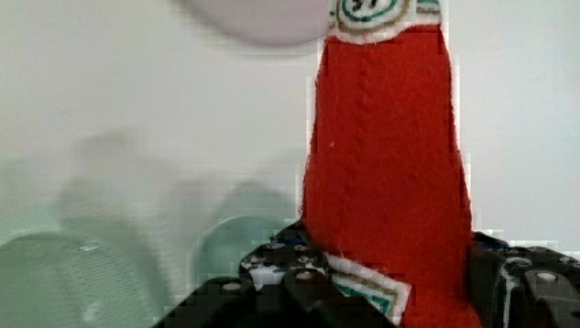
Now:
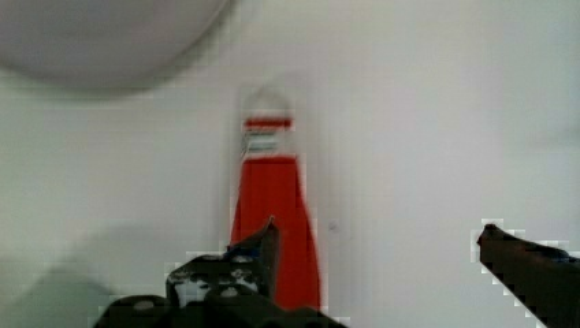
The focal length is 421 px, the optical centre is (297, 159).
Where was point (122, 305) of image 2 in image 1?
on the gripper
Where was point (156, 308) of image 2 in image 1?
on the gripper
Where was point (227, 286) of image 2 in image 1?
on the gripper
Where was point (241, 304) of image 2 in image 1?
on the gripper
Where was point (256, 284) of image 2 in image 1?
on the gripper
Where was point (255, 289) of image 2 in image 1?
on the gripper
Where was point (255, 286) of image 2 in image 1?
on the gripper
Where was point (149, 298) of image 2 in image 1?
on the gripper
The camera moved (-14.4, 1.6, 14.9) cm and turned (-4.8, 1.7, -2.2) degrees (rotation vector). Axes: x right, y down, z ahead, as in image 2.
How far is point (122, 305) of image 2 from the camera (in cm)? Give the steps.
In image 1: it moves with the camera, so can't triangulate
Depth by eye ≈ 9.3 cm
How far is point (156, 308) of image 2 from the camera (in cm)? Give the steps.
In image 1: it moves with the camera, so can't triangulate
Depth by eye ≈ 9.2 cm
